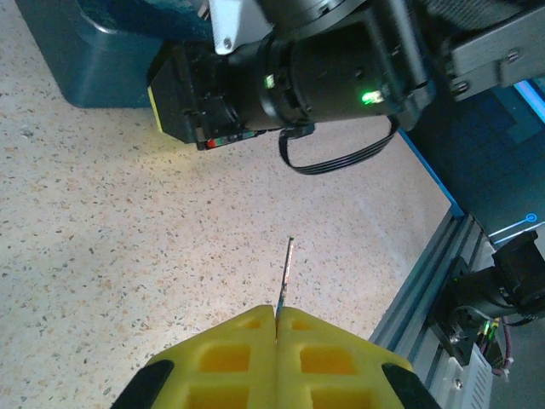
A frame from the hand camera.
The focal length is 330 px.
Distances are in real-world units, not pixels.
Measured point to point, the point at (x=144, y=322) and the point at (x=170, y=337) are 2.0cm apart.
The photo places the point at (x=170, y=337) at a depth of 21.2cm.
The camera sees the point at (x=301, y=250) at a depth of 32.9cm.
